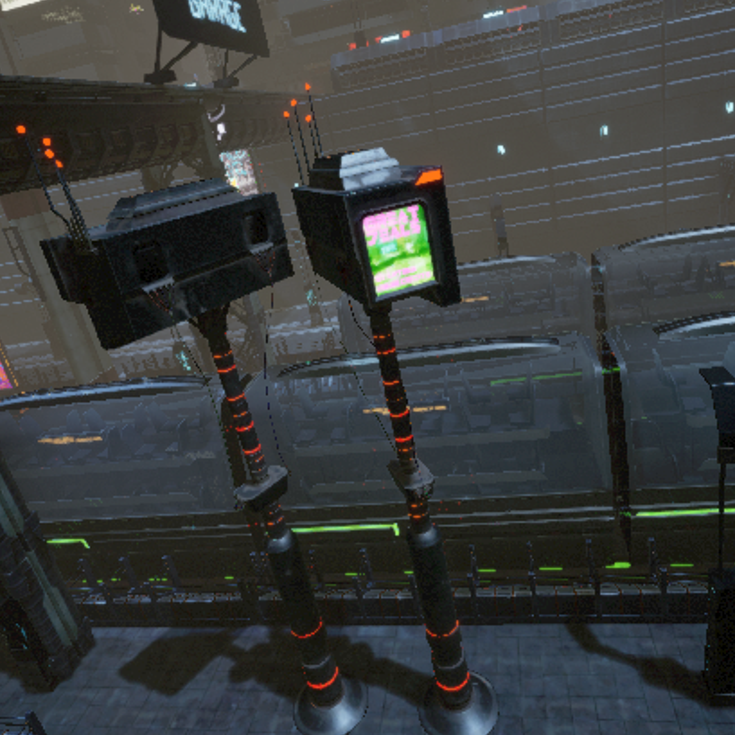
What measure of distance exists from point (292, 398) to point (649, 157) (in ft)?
76.2

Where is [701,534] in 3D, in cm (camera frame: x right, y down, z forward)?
(695, 345, 1190)

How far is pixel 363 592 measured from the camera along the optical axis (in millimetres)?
12595

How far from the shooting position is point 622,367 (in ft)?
36.6

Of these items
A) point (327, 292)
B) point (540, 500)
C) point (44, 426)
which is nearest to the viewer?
point (540, 500)

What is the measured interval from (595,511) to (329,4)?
39291 millimetres

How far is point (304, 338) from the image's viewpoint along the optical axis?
103 ft

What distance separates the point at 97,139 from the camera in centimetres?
1499

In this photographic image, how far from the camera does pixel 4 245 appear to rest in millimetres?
40374

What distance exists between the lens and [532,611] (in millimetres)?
11713

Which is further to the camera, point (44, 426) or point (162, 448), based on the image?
point (44, 426)

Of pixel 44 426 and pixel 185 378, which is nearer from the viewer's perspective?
pixel 185 378

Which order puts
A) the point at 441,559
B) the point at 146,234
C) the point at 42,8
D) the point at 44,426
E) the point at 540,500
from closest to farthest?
the point at 146,234, the point at 441,559, the point at 540,500, the point at 44,426, the point at 42,8

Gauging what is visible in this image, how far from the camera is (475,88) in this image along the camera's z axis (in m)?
30.5

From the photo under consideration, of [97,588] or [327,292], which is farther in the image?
[327,292]

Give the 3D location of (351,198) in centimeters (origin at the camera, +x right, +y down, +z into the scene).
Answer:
(-16, -173, 582)

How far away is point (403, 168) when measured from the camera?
21.9ft

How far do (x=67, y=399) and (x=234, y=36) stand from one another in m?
12.3

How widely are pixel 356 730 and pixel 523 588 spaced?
4.17m

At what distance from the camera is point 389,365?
786 centimetres

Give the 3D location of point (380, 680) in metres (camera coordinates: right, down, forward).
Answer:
(0.26, 6.05, 11.42)

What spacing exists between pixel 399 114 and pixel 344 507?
25.5 metres

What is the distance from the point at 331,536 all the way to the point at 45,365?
30225mm
